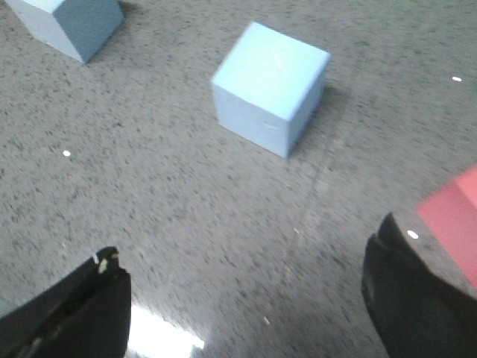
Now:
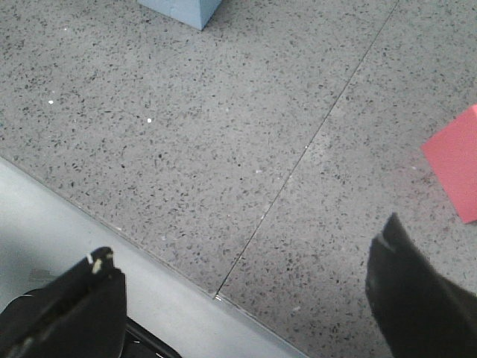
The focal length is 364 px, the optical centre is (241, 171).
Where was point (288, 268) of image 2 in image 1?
out of view
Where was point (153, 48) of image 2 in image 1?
[131, 157]
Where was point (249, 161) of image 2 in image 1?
[243, 260]
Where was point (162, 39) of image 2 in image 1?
[137, 145]
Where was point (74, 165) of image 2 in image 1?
hidden
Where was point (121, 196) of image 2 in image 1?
hidden
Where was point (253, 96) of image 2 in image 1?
[236, 188]
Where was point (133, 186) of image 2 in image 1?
hidden
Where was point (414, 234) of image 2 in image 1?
hidden
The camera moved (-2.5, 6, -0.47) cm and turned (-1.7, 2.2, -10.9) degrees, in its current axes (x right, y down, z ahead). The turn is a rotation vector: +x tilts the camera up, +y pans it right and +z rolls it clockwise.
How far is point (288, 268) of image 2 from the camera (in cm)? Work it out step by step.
Same point in image 1: out of view, so can't triangulate
Depth by eye ≈ 23.6 cm
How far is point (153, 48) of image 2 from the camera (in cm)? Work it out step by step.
Same point in image 1: (131, 157)
Lens distortion: small
With the camera's turn undone = (131, 157) rotated by (1.7, -2.2, 10.9) degrees = (121, 124)
Parallax in y = 124 - 48 = 76 px
Pixels from centre = 124 - 171 = -47 px
Depth = (focal length × move down - pixels from centre × move ahead) / parallax = (364 × 6 - (-47) × (-0.47)) / 76 = (2184 - 22.09) / 76 = 2161.91 / 76 = 28.4 cm
